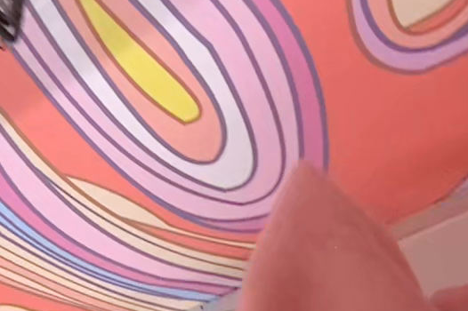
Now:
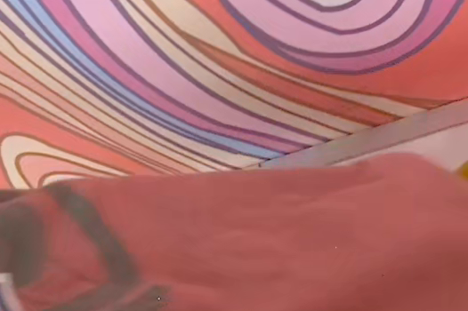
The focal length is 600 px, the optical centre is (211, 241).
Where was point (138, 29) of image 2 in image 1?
[87, 219]
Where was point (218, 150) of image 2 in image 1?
[166, 298]
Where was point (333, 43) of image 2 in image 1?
[238, 212]
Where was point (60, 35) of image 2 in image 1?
[28, 230]
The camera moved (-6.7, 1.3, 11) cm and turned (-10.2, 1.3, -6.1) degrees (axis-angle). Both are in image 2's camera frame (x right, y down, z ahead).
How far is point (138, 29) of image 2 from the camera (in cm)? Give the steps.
Same point in image 1: (87, 219)
Lens distortion: small, but non-square pixels can throw off triangulation
Depth by eye: about 43.2 cm
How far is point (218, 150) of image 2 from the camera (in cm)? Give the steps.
Same point in image 1: (166, 298)
Lens distortion: small, but non-square pixels can throw off triangulation
Depth by eye: about 52.6 cm
